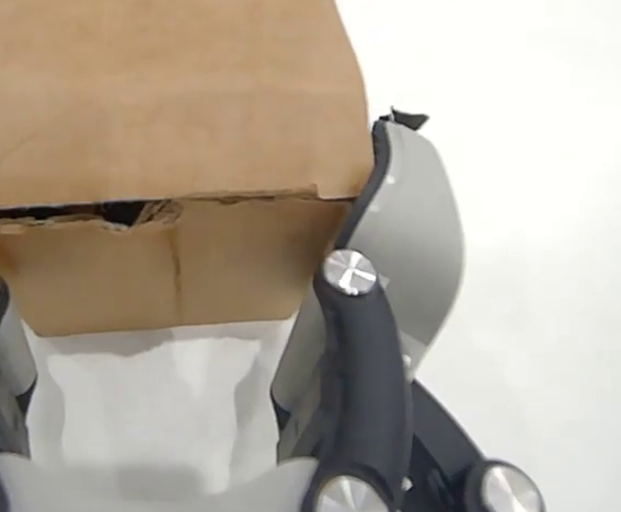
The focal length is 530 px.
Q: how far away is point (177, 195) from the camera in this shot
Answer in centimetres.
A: 8.4 cm.
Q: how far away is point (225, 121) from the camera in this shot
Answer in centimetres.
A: 8.9 cm.
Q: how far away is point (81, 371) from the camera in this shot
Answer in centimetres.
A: 15.3 cm.
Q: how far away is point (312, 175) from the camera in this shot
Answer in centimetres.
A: 9.2 cm.
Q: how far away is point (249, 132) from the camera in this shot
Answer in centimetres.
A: 9.0 cm.
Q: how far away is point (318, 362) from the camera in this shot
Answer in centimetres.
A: 9.1 cm.
